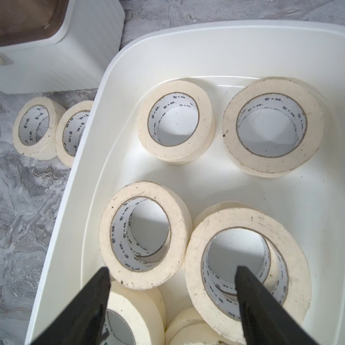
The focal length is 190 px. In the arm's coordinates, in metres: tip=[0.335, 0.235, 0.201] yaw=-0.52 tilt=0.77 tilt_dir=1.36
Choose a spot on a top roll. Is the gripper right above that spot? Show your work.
Top roll: at (295, 254)
Where the gripper would land: (206, 250)
Gap right in the picture: about 0.082 m
Gap up in the picture: about -0.001 m
Picture right, in the arm's axes = (cos(yaw), sin(yaw)) = (cos(-0.52), sin(-0.52)) = (0.868, -0.497)
Picture up, in the arm's axes = (-sin(yaw), cos(yaw)) = (0.497, 0.868)
Move = gap right * picture right + gap up * picture up = 0.082 * (0.868, -0.497) + (-0.001) * (0.497, 0.868) = (0.071, -0.042) m
Target = tip + move = (0.335, 0.235) + (0.071, -0.042) = (0.406, 0.193) m
Distance to move = sqrt(0.071^2 + (-0.042)^2) = 0.082 m
Lined up (within 0.02 m)? 0.082 >= 0.02, so no
